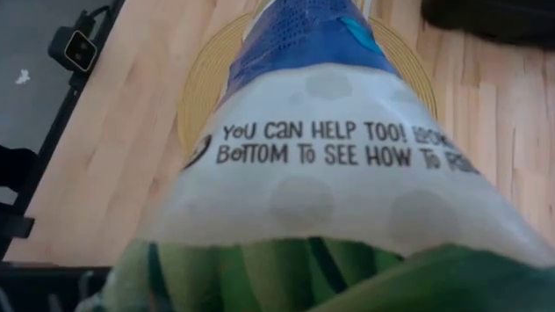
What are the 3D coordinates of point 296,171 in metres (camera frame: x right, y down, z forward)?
(0.004, 0.003, 0.063)

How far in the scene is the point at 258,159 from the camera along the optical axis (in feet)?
0.213

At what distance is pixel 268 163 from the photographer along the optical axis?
6.4 cm

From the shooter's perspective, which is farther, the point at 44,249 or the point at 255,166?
the point at 44,249

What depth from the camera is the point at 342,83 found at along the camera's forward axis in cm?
7.8

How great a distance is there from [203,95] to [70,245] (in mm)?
258

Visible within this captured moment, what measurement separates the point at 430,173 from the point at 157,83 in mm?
427

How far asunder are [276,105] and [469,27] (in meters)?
0.488

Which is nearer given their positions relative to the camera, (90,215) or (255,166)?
(255,166)

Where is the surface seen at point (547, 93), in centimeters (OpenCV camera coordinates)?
(38.6, -8.9, 41.1)

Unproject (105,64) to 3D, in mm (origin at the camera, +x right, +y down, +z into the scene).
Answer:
(-260, -139, 426)

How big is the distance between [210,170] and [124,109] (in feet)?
1.321

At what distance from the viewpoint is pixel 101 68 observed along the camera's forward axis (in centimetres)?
42.5

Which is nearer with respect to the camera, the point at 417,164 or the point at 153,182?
the point at 417,164

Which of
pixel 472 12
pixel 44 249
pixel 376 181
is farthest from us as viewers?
pixel 472 12

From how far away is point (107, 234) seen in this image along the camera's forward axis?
0.354m

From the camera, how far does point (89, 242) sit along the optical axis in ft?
1.152

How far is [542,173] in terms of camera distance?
0.377 metres

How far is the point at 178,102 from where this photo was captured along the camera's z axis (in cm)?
40.7

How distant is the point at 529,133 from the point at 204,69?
1.527 ft

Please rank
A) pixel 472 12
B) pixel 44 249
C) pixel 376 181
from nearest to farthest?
pixel 376 181 < pixel 44 249 < pixel 472 12

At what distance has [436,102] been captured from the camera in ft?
1.334
